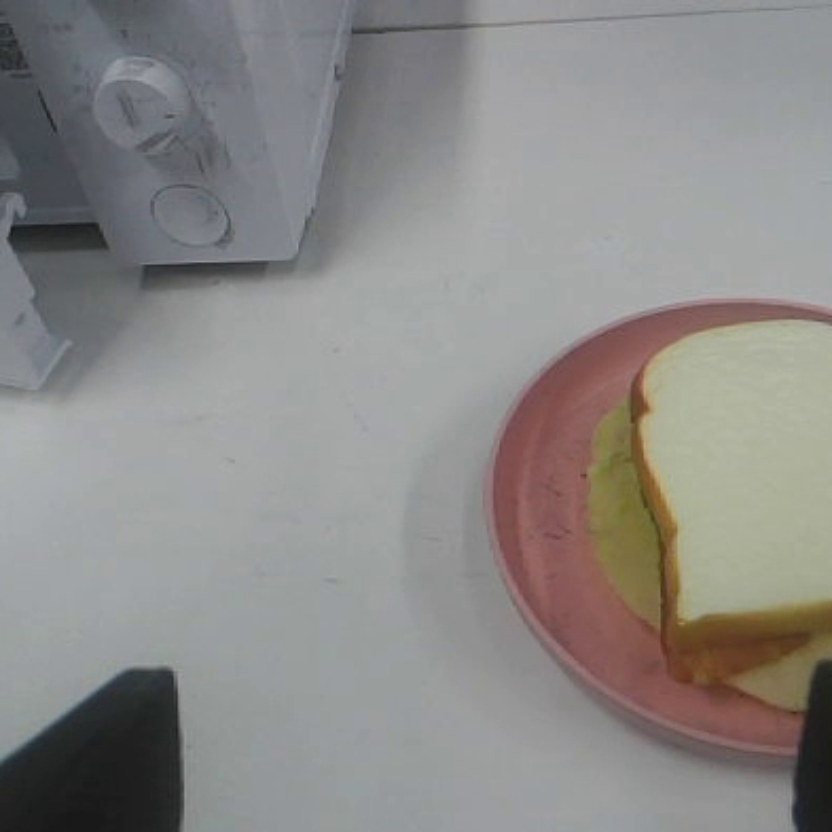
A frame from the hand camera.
Suppose the round pink plate at [570, 608] gets nudged to the left in the picture; would it end up more centred?
yes
If you stood in front of the camera facing into its lens, which hand would be on the side of the round pink plate at [570, 608]: left or right?
left
